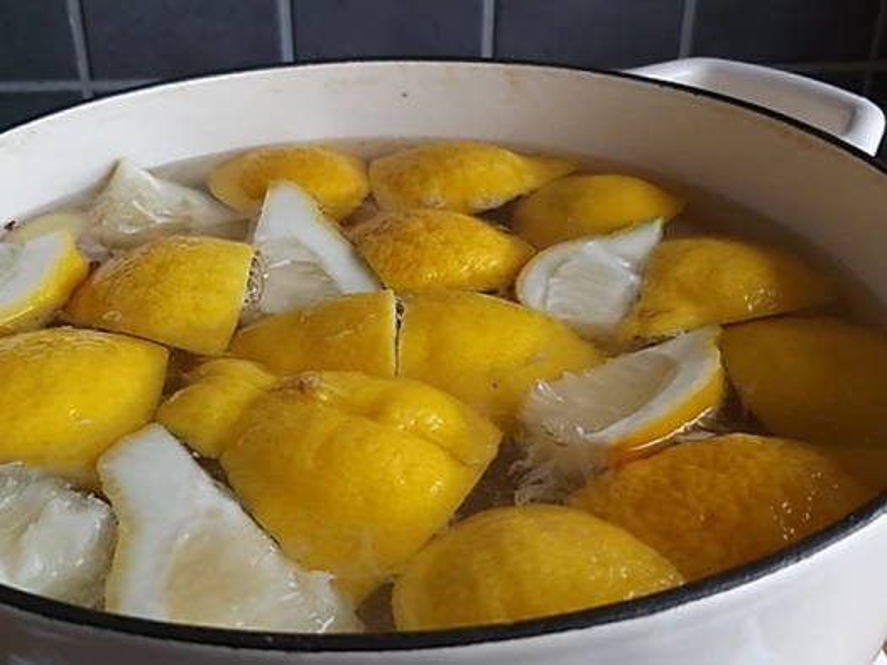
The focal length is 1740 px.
further back: the lemon wedge at x=201, y=549 or the pot handle ... the pot handle
the lemon at x=725, y=498 camera depth ... 43cm
